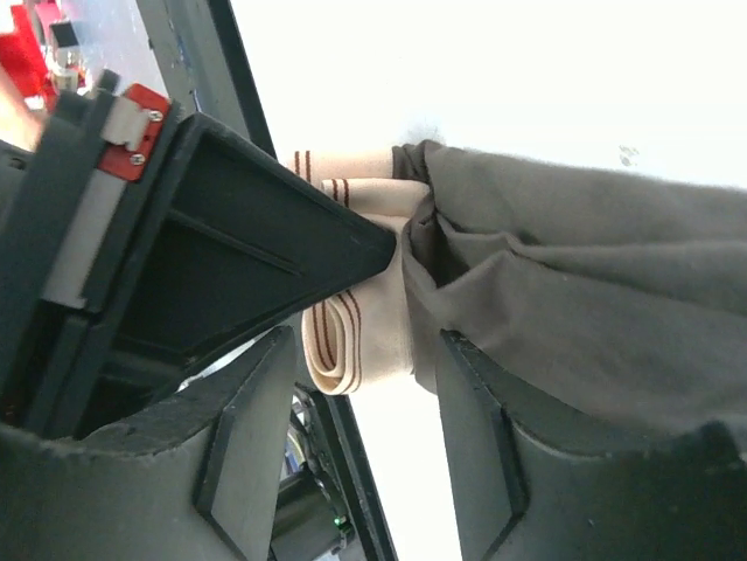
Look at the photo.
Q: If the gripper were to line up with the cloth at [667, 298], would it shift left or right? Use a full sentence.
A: The lateral correction needed for the cloth at [667, 298] is to the right.
